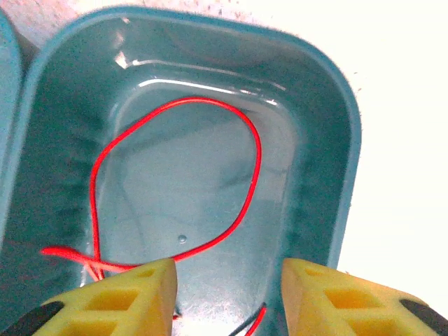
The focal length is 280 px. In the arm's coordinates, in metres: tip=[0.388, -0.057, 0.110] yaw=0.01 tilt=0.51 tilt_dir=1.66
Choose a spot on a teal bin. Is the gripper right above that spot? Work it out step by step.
Teal bin: at (173, 183)
Going straight down, the gripper lands at: (234, 227)
Offset right in the picture ≈ -0.043 m
Offset up in the picture ≈ 0.031 m
Picture right, in the arm's axes = (cos(yaw), sin(yaw)) = (cos(0.01), sin(0.01)) = (1.000, 0.010)
Picture up, in the arm's axes = (-sin(yaw), cos(yaw)) = (-0.010, 1.000)
Move = offset right × picture right + offset up × picture up = -0.043 × (1.000, 0.010) + 0.031 × (-0.010, 1.000) = (-0.043, 0.031) m
Goal = tip + move = (0.388, -0.057) + (-0.043, 0.031) = (0.345, -0.026) m
Length of the move = √((-0.043)² + 0.031²) = 0.053 m
Lined up (within 0.02 m)? 0.053 ≥ 0.02, so no
